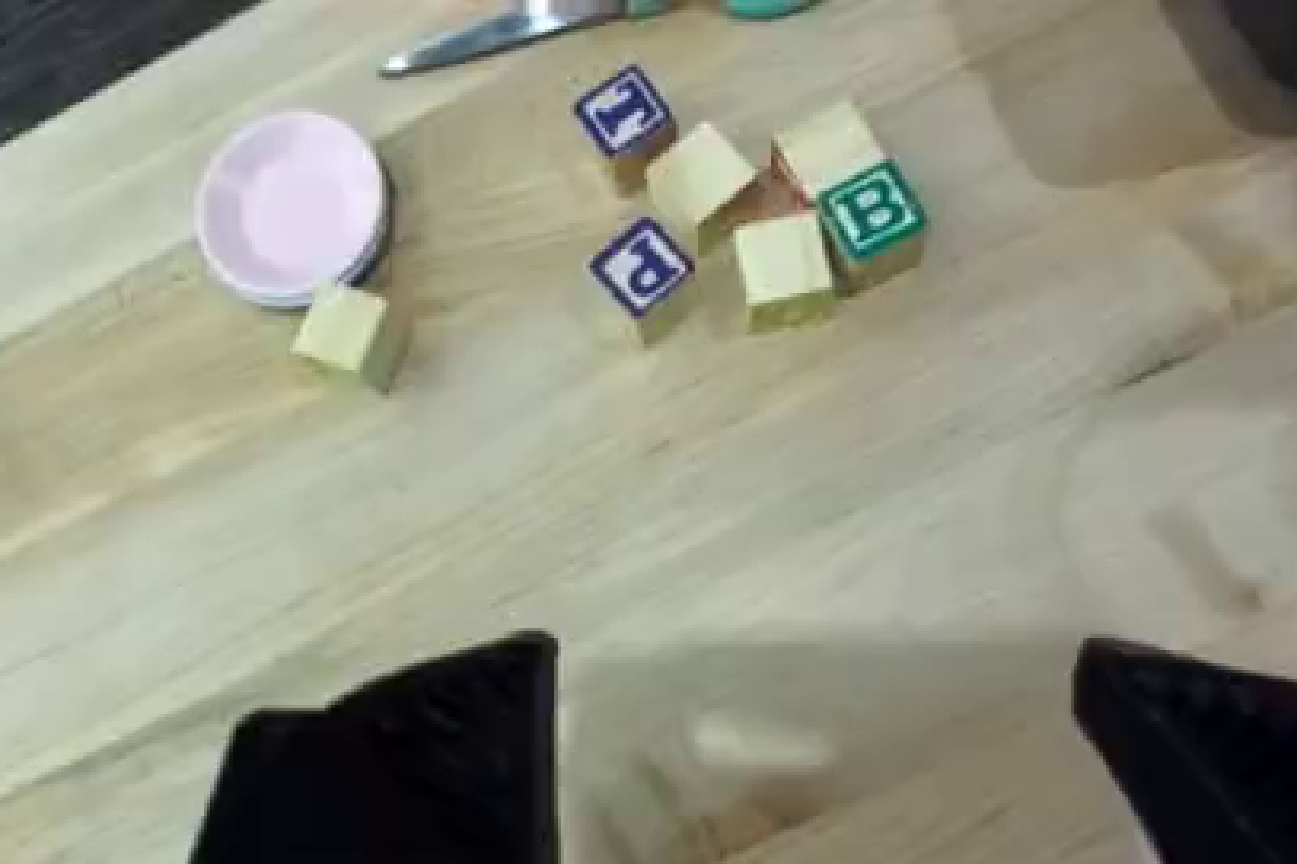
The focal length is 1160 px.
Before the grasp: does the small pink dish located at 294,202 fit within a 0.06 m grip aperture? No
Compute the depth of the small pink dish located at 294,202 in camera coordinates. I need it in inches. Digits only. 18.9
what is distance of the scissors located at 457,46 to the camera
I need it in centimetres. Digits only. 48.1
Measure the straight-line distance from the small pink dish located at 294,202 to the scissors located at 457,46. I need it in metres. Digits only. 0.093
